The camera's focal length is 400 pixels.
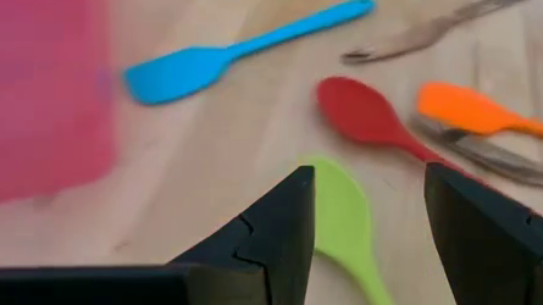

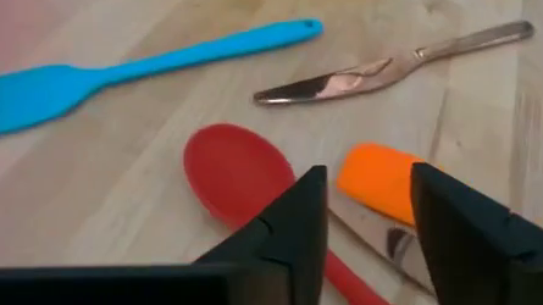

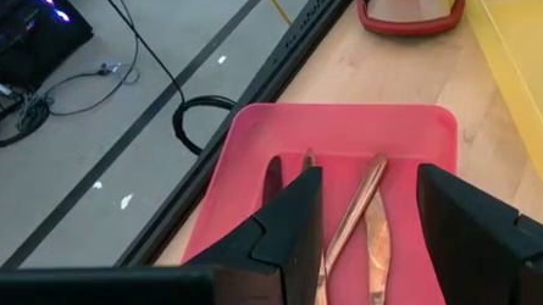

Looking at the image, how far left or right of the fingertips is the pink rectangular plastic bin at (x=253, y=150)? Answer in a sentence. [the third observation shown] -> The off-center distance of the pink rectangular plastic bin at (x=253, y=150) from the gripper centerline is 84mm to the left.
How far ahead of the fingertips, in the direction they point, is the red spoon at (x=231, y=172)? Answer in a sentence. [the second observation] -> The forward distance from the fingertips along the gripper's axis to the red spoon at (x=231, y=172) is 66mm.
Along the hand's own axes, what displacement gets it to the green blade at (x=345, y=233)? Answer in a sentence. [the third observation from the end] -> Using the gripper's own axes, the move from the fingertips to the green blade at (x=345, y=233) is 2mm to the left, 82mm down and 84mm forward.
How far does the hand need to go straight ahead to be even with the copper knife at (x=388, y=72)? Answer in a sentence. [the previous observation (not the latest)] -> Looking down the gripper's axis, the fingertips are behind the copper knife at (x=388, y=72) by 153mm.
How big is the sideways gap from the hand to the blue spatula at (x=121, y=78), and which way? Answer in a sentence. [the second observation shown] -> Compared with the fingertips, the blue spatula at (x=121, y=78) sits off to the side by 125mm to the left.
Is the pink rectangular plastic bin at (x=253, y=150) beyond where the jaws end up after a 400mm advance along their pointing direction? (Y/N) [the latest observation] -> N
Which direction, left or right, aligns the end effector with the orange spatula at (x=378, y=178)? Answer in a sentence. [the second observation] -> Relative to my fingers, the orange spatula at (x=378, y=178) is on my right.
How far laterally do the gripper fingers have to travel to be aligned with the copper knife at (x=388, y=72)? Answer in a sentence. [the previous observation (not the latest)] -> The TCP must translate sideways to align with the copper knife at (x=388, y=72), by 27mm to the right.
